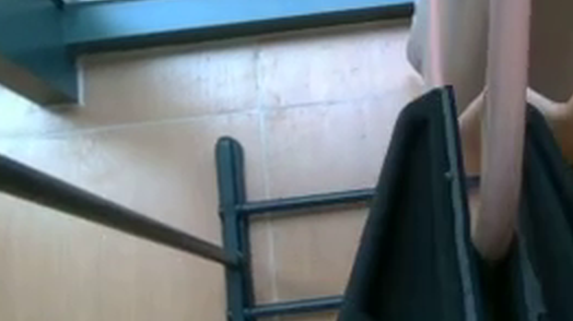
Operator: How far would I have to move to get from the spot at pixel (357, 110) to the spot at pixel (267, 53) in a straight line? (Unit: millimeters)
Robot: 184 millimetres
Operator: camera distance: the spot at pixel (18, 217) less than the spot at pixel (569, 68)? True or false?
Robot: false
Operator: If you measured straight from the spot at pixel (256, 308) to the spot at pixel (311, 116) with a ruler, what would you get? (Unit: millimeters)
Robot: 320 millimetres
